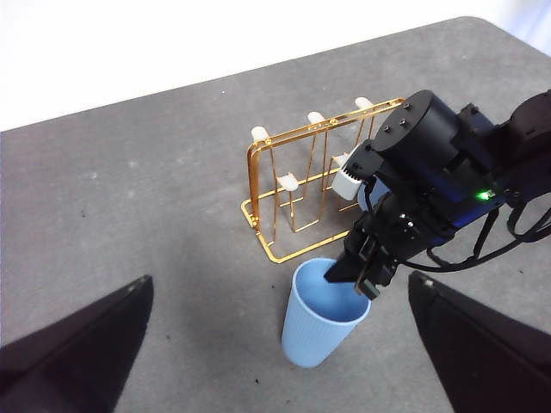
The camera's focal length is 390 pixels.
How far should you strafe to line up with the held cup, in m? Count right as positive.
0.036
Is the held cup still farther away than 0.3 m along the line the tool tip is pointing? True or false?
false
